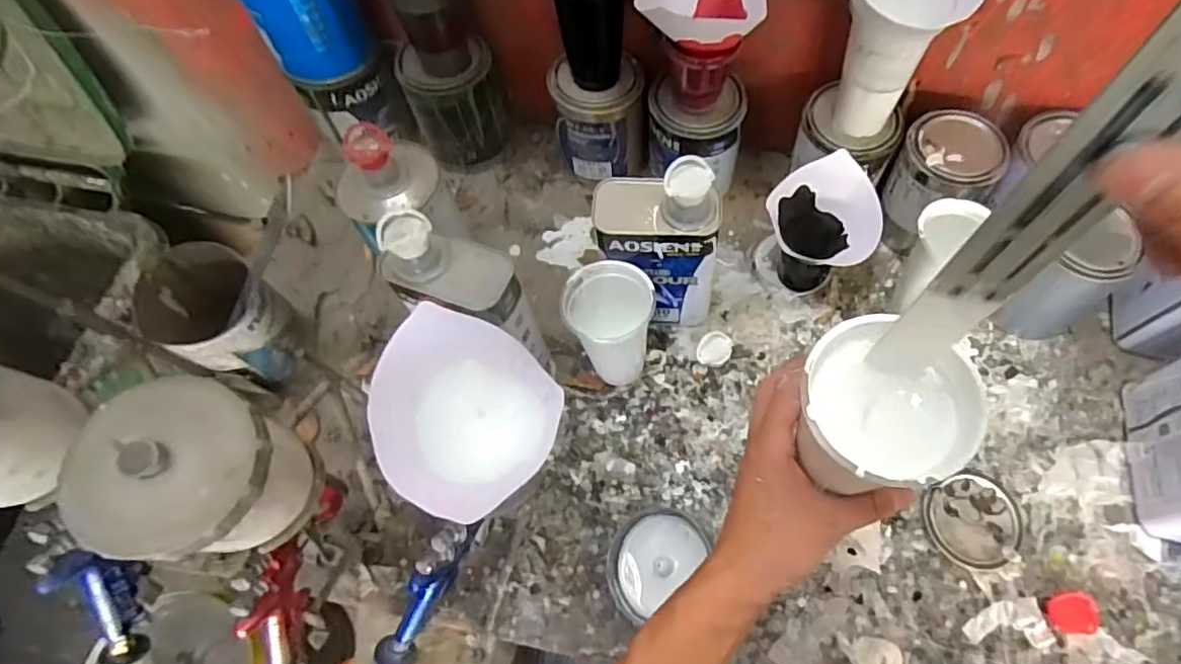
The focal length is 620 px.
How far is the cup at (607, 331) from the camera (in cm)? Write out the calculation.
Edges: (608, 259), (608, 385)
Actual span ≈ 12.8 cm
Apparent span = 385 − 259 = 126 px
Depth = focal length × actual span ÷ apparent span = 620 × 12.8 ÷ 126 = 63.0 cm
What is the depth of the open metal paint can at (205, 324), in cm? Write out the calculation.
Edges: (141, 272), (301, 352)
Actual span ≈ 17.7 cm
Apparent span = √((301 − 141)² + (352 − 272)²) = 179 px
Depth = focal length × actual span ÷ apparent span = 620 × 17.7 ÷ 179 = 61.3 cm
